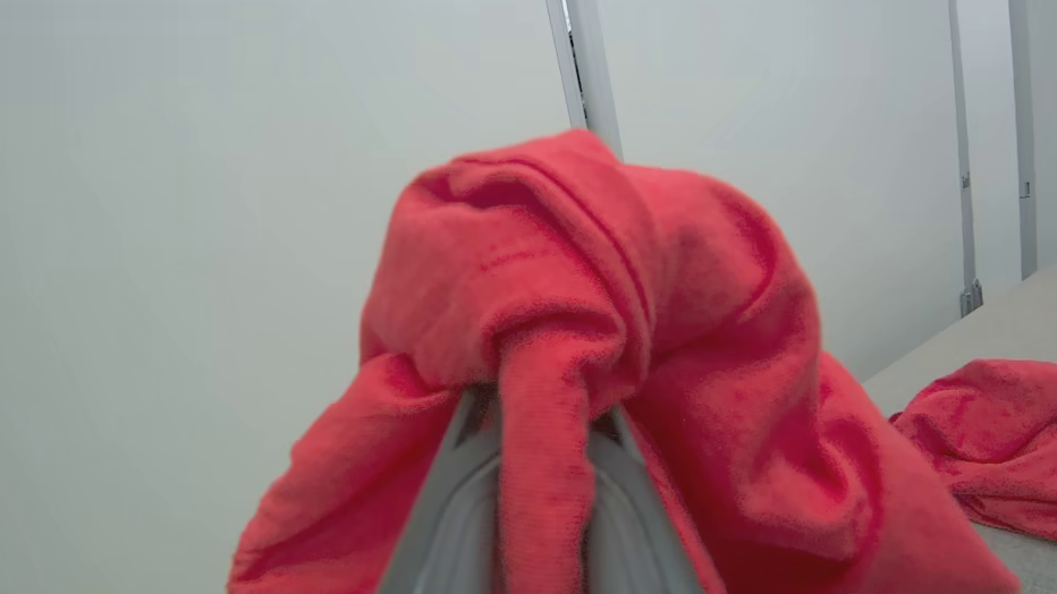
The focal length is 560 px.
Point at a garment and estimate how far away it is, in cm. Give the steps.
Location: (1023, 426)
Opposite edges: (1011, 528), (1049, 362)
Apparent span = sqrt((1049 - 1011)^2 + (528 - 362)^2) = 170 px
Actual span: about 13.3 cm
Distance from the camera = focal length * actual span / apparent span = 560 * 13.3 / 170 = 43.8 cm
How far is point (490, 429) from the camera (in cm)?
7.9
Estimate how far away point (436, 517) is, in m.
0.07
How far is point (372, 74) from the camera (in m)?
0.59
